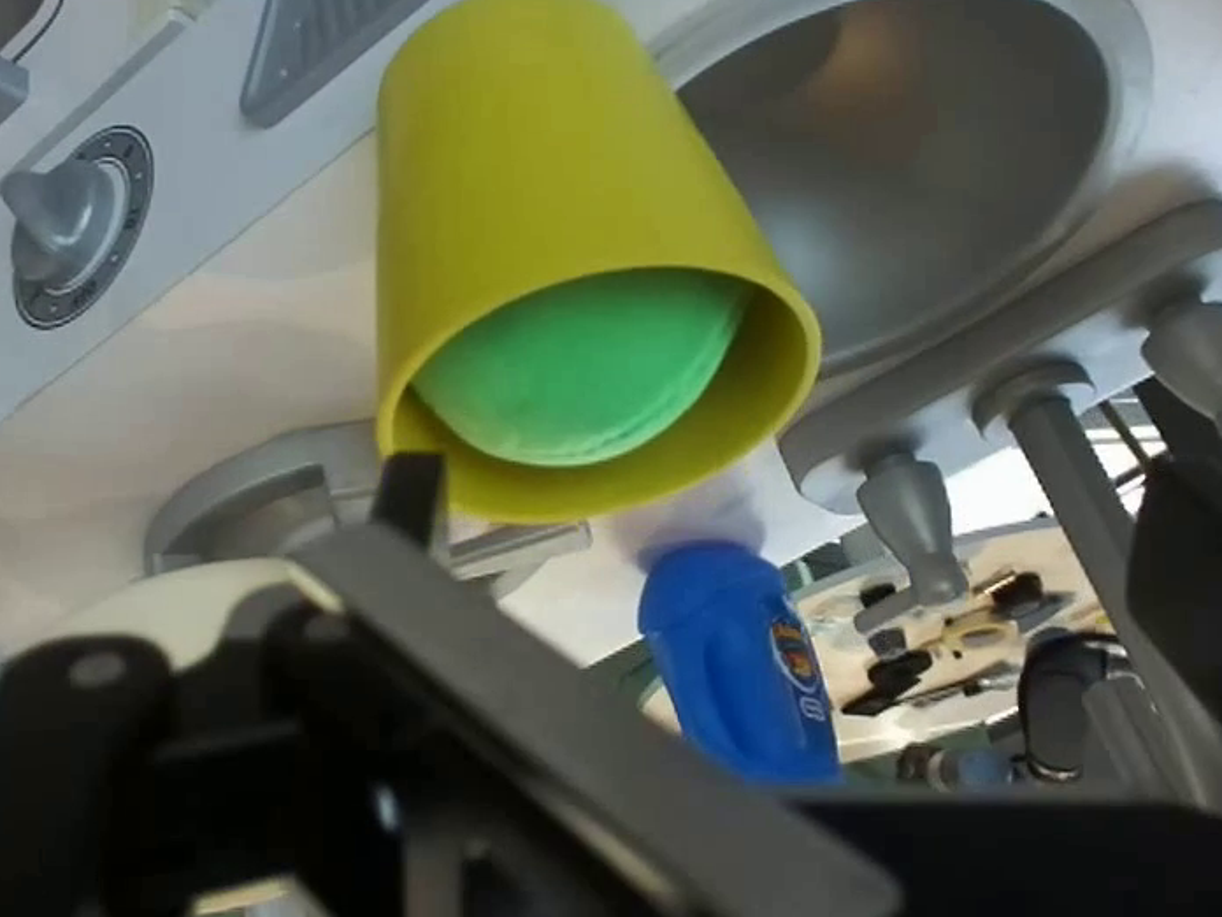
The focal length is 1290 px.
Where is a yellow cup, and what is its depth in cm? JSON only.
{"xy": [552, 180], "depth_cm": 20.4}
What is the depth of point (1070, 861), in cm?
8.8
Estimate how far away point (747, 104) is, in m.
0.314
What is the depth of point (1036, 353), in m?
0.379
